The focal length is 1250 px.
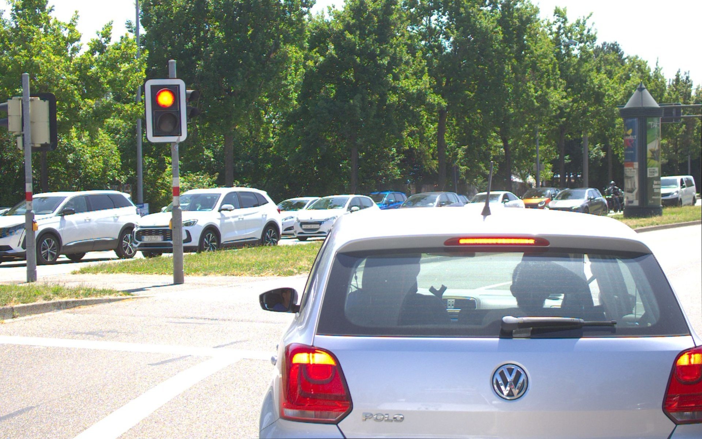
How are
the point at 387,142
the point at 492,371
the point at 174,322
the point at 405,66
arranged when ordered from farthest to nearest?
the point at 387,142, the point at 405,66, the point at 174,322, the point at 492,371

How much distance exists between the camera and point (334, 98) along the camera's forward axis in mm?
53454

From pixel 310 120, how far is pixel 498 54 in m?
10.5

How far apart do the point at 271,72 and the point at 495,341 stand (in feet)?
136

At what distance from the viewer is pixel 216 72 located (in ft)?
145

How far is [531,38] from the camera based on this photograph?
60447 mm

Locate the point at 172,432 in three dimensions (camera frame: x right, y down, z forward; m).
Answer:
(-1.13, 1.39, 8.06)

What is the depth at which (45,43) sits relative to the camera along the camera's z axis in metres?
35.8

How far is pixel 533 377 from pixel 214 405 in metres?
5.46

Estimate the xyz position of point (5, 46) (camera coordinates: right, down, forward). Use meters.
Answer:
(-10.21, -4.97, 37.26)

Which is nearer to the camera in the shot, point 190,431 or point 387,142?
point 190,431

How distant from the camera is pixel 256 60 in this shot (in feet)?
145

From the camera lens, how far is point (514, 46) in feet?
214

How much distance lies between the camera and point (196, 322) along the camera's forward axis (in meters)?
14.7

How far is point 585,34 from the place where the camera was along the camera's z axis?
7959cm

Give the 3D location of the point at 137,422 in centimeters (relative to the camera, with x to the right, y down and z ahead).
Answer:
(-140, 136, 827)

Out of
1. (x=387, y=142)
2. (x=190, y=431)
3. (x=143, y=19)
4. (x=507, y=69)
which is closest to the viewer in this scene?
(x=190, y=431)

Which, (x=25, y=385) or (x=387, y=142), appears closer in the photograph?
(x=25, y=385)

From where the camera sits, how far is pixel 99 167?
4704 centimetres

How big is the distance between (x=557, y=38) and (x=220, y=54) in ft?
109

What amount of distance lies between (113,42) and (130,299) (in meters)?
24.1

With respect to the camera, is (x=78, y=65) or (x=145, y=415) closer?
(x=145, y=415)

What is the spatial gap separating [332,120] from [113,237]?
24058 mm
